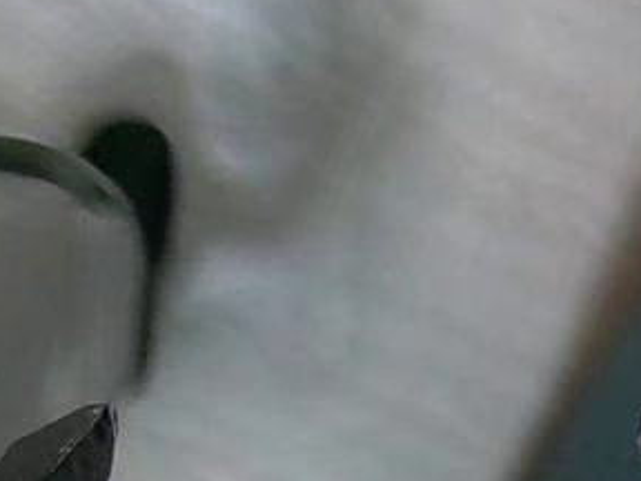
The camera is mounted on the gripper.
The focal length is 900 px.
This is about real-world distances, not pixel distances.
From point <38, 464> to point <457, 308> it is 21.5 inches.
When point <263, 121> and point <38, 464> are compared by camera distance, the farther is point <263, 121>.
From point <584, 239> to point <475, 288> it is 3.2 inches.
